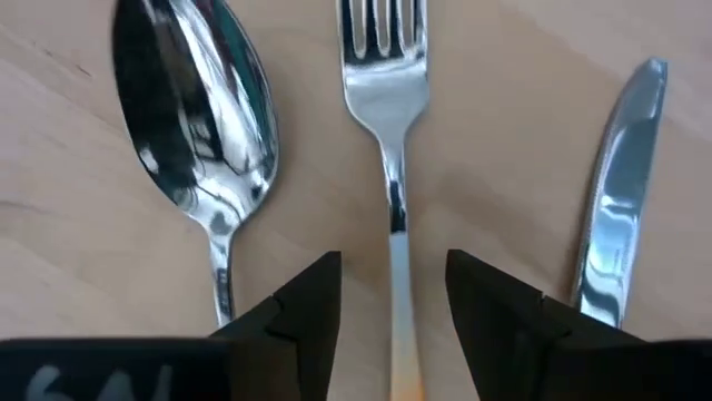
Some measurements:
the slim utensil at pixel 191,82 sideways correction: Left by 5.4 centimeters
EE-frame delta to the fork at pixel 384,70: Left by 0.3 centimeters / up by 5.5 centimeters / forward by 1.6 centimeters
gripper-frame vertical shift to the slim utensil at pixel 191,82: Up by 5.2 centimeters
